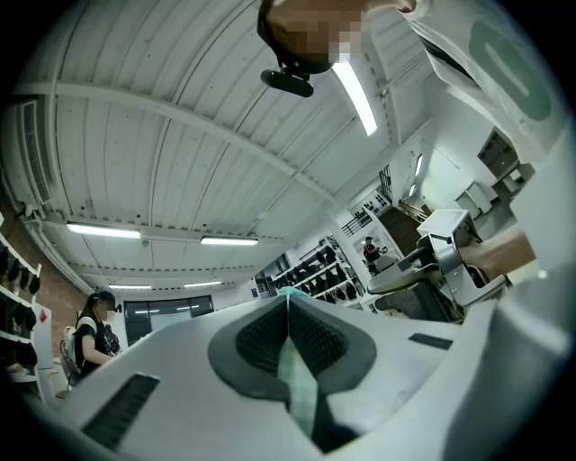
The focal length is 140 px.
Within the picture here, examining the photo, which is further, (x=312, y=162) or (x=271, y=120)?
(x=312, y=162)

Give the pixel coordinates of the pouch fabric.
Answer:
(295, 378)

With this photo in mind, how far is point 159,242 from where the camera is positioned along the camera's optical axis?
2160mm

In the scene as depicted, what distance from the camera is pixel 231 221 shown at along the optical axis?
2.678 meters

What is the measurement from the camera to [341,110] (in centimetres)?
154.0

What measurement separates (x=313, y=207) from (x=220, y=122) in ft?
9.186

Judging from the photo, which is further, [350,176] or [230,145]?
[350,176]

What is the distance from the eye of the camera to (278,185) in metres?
2.394

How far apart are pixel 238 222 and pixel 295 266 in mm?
1679

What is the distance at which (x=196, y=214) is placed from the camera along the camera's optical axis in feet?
6.991

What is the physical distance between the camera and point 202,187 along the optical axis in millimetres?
1782

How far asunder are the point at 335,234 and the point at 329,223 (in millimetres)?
321

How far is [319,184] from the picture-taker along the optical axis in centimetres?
282.6

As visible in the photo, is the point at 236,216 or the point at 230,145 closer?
the point at 230,145

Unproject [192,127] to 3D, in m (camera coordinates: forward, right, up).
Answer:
(1.104, -1.033, 1.144)

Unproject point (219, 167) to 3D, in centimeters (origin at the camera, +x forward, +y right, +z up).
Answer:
(166.8, -92.1, 87.2)

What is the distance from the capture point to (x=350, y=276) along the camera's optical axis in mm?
2507

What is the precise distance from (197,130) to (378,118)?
9.484 ft
